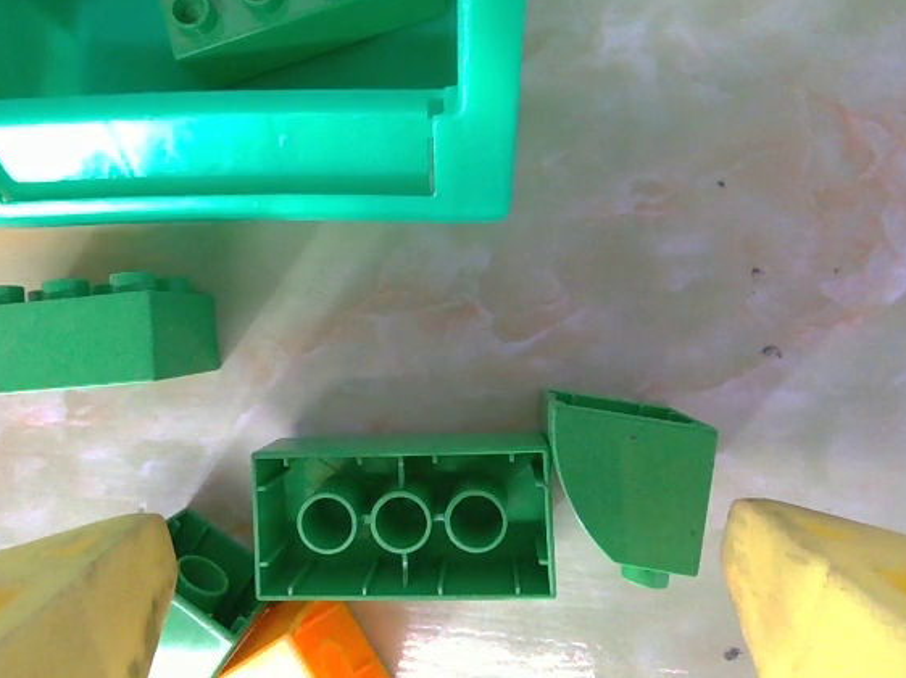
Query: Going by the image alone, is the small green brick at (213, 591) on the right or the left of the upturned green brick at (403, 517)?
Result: Left.
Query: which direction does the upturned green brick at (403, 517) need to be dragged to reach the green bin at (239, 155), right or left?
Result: Left.
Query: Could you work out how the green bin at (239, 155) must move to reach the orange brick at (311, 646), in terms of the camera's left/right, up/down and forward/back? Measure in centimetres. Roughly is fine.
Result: 1 cm to the right, then 10 cm down, then 1 cm forward.
